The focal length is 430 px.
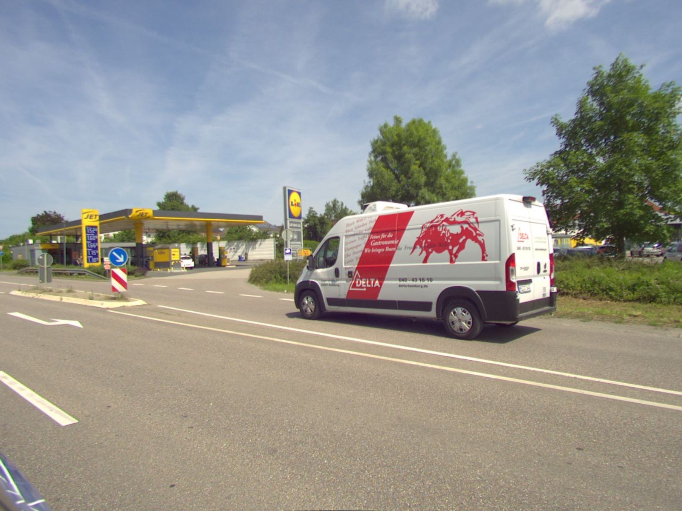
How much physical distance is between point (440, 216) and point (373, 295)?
2159mm

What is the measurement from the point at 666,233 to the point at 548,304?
49.5ft

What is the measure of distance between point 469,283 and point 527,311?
3.42ft

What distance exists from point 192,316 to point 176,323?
1.15 meters

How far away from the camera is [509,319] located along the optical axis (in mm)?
6845

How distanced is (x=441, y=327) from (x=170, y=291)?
16313 millimetres

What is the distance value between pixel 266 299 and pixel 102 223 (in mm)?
34430

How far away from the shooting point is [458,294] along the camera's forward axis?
750 centimetres

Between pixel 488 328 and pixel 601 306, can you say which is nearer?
pixel 601 306

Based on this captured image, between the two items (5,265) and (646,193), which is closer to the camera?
(646,193)

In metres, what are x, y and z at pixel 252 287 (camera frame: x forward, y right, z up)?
(23.26, -4.85, -1.70)

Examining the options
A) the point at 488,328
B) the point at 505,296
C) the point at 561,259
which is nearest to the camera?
the point at 561,259

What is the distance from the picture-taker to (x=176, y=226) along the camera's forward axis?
159 ft

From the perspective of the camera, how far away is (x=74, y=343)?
25.9 feet

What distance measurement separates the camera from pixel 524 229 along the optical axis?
6.72 metres

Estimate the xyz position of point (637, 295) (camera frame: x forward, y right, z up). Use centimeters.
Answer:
(1267, 880, -116)

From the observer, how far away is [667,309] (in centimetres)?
1129

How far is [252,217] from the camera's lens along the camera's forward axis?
168 ft

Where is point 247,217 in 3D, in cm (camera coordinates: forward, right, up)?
(5058, -1119, 437)

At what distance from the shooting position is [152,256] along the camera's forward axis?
44.4 metres

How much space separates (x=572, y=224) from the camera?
20.9ft

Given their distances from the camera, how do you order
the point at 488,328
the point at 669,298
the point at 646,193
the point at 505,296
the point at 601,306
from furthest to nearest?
the point at 646,193 > the point at 669,298 > the point at 488,328 > the point at 601,306 > the point at 505,296

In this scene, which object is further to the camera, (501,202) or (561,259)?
(501,202)
